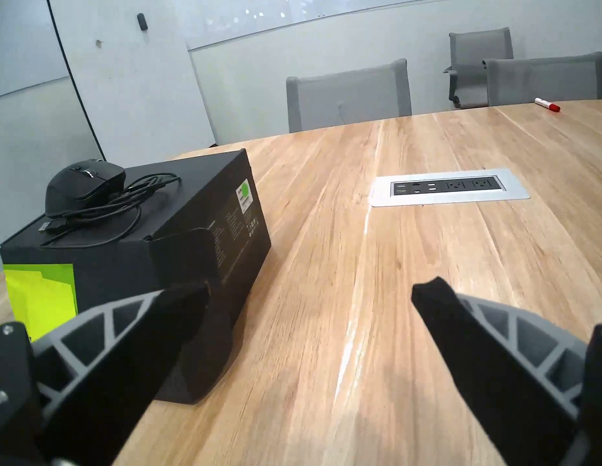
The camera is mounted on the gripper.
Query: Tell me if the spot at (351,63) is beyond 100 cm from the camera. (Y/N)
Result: Y
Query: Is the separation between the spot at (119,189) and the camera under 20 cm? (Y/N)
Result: N
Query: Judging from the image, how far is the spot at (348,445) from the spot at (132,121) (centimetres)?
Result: 243.8 cm
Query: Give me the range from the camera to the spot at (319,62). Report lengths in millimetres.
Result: 2506 mm
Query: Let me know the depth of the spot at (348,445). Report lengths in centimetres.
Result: 23.0 cm
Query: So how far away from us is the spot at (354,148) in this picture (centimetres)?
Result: 80.2 cm
